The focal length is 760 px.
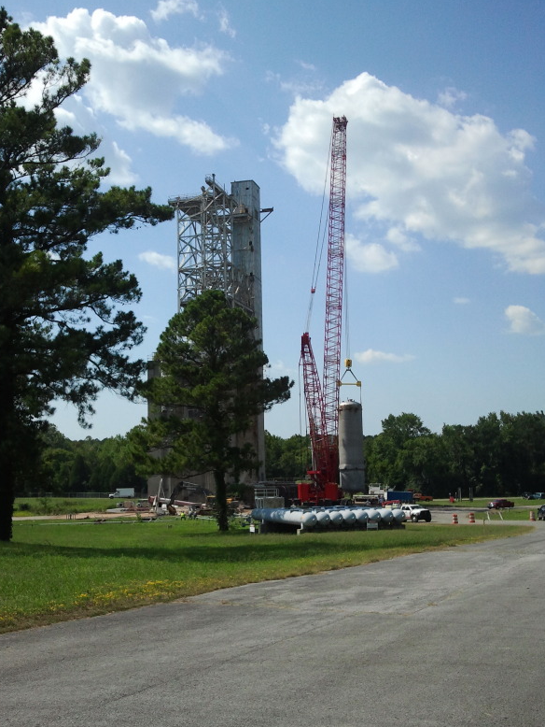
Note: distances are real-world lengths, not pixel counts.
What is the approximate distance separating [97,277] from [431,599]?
19.0 metres

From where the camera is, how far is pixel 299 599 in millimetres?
14497

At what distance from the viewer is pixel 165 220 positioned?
101 ft

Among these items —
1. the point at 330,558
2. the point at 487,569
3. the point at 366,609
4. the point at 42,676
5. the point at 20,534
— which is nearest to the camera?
the point at 42,676

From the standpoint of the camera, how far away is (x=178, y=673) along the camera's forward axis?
27.9 ft

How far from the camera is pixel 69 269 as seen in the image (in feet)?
86.1

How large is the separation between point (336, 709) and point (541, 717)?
6.06 ft

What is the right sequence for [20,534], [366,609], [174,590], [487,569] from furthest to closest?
[20,534] > [487,569] > [174,590] > [366,609]

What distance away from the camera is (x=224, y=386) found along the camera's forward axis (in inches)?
1608

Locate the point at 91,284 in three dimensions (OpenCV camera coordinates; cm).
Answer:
(-664, -290, 2797)

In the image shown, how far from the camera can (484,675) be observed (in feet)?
27.5

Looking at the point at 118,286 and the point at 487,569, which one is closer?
the point at 487,569

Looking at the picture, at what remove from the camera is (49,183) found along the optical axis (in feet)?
93.2

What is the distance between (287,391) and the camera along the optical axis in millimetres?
42801

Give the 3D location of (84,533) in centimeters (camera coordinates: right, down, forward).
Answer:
(-1164, 1048, 4724)

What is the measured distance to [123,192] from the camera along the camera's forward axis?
96.5 ft

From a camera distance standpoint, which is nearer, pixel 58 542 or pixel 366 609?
pixel 366 609

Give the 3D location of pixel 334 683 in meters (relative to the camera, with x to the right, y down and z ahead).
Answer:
(0.65, 3.35, 8.03)

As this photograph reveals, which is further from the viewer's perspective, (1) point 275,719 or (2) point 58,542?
(2) point 58,542

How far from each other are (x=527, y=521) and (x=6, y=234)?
134 ft

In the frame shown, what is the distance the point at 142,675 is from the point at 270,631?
3073mm

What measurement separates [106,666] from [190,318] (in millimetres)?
34102

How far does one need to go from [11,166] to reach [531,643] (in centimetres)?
2510
